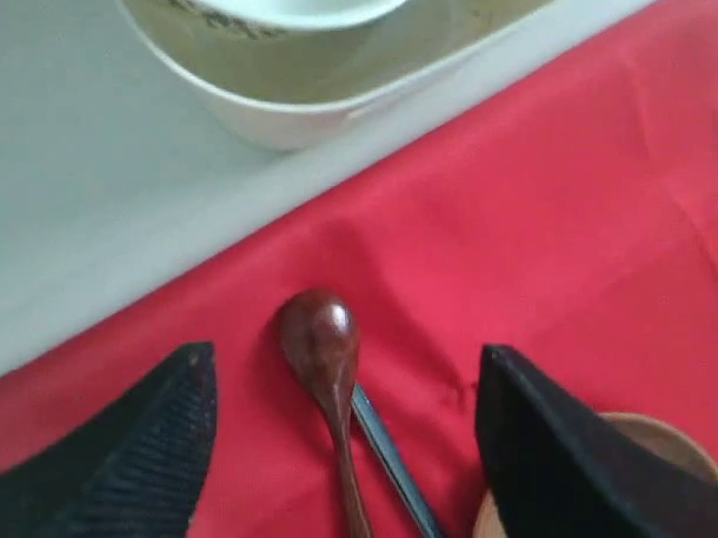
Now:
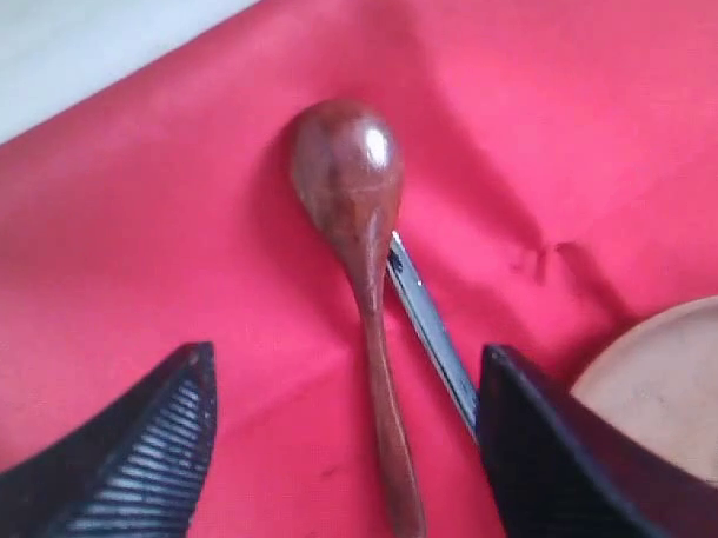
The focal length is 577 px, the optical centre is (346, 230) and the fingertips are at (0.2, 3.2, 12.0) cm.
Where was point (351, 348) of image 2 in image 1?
[327, 469]
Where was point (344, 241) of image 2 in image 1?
[320, 389]
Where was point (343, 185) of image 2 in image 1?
[318, 348]
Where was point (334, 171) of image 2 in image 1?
[312, 338]
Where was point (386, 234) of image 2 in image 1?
[350, 382]
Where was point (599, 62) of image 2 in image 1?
[489, 256]
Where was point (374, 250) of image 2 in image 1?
[342, 394]
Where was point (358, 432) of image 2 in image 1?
[335, 536]
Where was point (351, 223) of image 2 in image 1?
[324, 375]
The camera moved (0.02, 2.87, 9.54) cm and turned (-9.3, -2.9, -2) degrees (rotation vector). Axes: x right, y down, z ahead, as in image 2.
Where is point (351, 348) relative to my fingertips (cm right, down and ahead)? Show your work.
Same point in image 1: (327, 469)
Lens distortion: small, but there's too little parallax to triangulate reliably
Depth ≈ 22.6 cm
Right of the camera = (x - centre x) · depth / focal length = (351 - 346) · 22.6 / 577 = 0.2 cm
Down from the camera = (y - centre y) · depth / focal length = (348 - 230) · 22.6 / 577 = 4.6 cm
Offset = (right, down, depth) - fingertips = (0.2, 4.6, 22.6) - (0.2, 3.2, 12.0) = (0.0, 1.4, 10.6) cm
Between the fingers? no
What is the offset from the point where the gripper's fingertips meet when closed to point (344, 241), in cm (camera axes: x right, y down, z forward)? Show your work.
Same point in image 1: (320, 389)
Lens distortion: small
Without the rotation = (320, 389) rotated by (9.3, 2.9, 2) degrees = (346, 291)
Parallax in y = 291 - 241 = 50 px
Pixels from centre = 291 - 230 = 61 px
Depth = (focal length · move down - pixels from centre · move ahead) / parallax = (577 · 2.87 - 61 · 9.54) / 50 = (1655.99 - 581.94) / 50 = 1074.05 / 50 = 21.5 cm
Right of the camera = (x - centre x) · depth / focal length = (344 - 346) · 21.5 / 577 = -0.1 cm
Down from the camera = (y - centre y) · depth / focal length = (241 - 230) · 21.5 / 577 = 0.4 cm
Offset = (right, down, depth) - fingertips = (-0.1, 0.4, 21.5) - (0.2, 3.2, 12.0) = (-0.3, -2.8, 9.5) cm
Between the fingers? no
